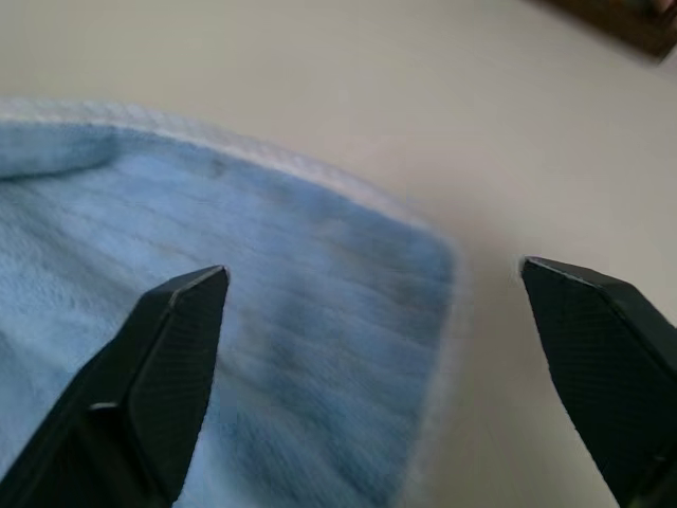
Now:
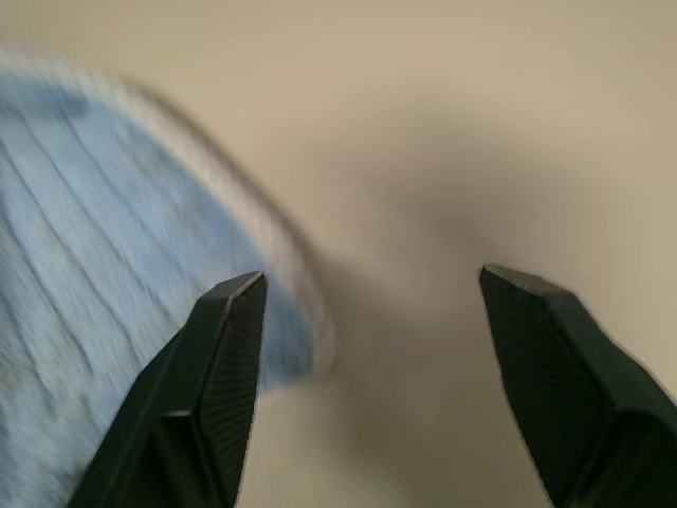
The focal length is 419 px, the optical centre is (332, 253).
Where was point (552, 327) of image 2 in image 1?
on the gripper
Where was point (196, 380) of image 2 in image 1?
on the gripper
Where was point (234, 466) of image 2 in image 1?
on the gripper
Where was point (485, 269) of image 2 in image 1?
on the gripper
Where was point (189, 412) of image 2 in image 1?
on the gripper
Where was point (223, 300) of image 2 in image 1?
on the gripper
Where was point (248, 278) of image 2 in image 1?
on the gripper
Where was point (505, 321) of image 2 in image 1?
on the gripper
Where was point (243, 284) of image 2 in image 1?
on the gripper
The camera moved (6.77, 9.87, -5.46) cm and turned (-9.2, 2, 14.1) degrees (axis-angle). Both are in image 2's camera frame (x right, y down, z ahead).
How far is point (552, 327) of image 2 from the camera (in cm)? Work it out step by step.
Match in image 1: it moves with the camera, so can't triangulate
Estimated depth ≈ 6.8 cm
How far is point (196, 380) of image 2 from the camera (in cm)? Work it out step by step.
Match in image 1: it moves with the camera, so can't triangulate
Estimated depth ≈ 6.1 cm
